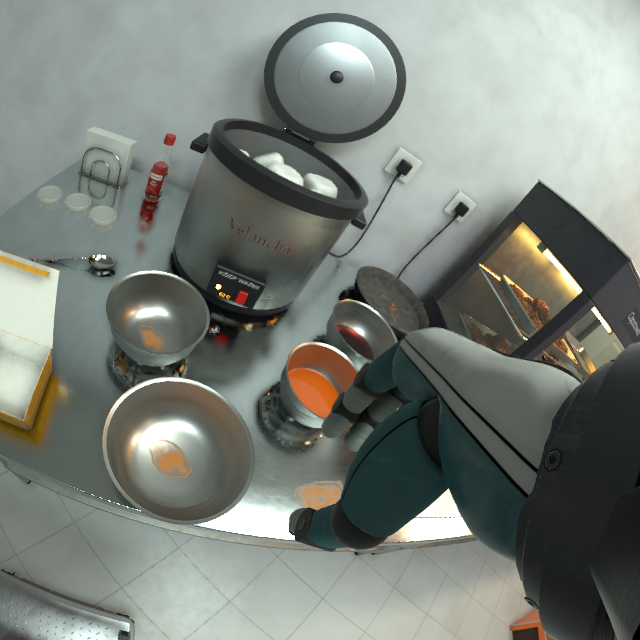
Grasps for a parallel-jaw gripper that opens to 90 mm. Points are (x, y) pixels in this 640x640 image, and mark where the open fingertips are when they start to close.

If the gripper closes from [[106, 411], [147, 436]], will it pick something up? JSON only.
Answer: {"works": true}

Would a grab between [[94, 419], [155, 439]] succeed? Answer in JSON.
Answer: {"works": true}

